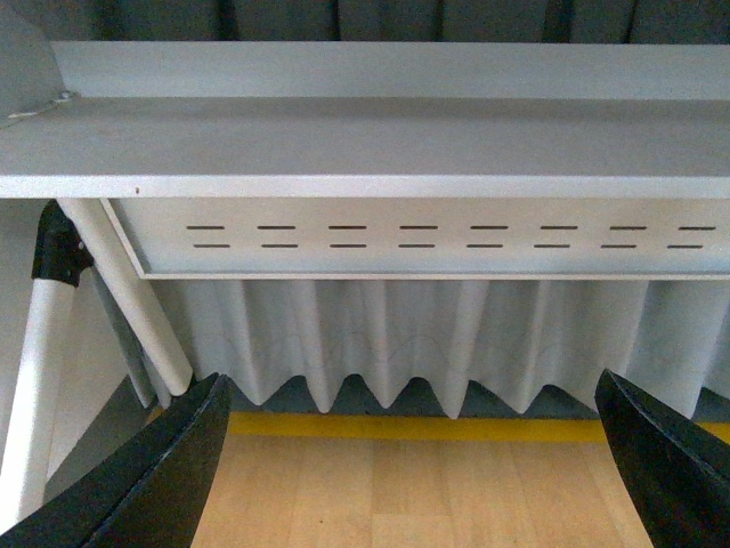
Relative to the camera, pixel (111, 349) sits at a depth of 69 centimetres.
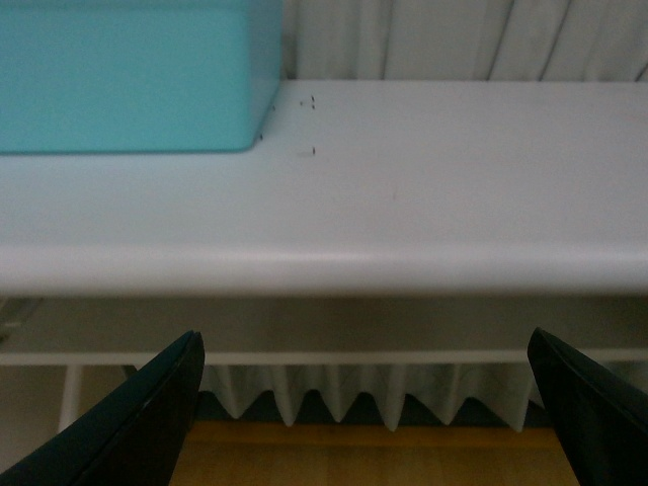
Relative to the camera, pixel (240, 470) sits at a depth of 82 centimetres.
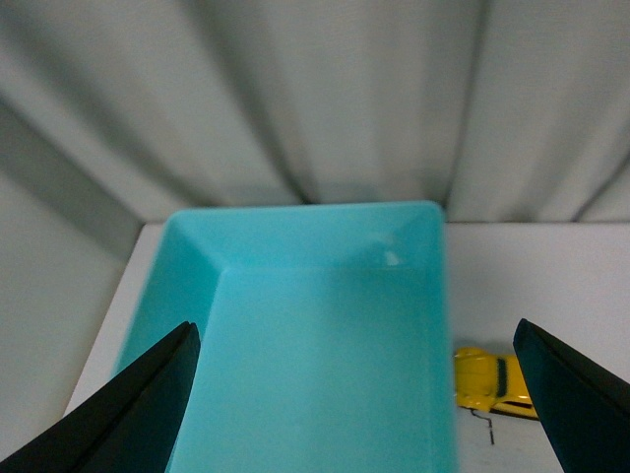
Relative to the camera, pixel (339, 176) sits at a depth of 36 centimetres.
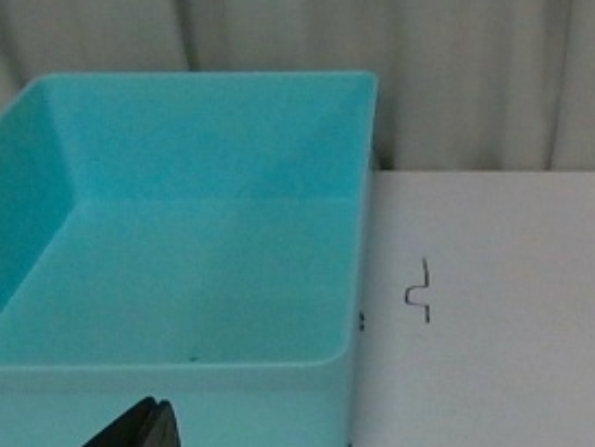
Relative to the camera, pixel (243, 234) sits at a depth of 63 centimetres.
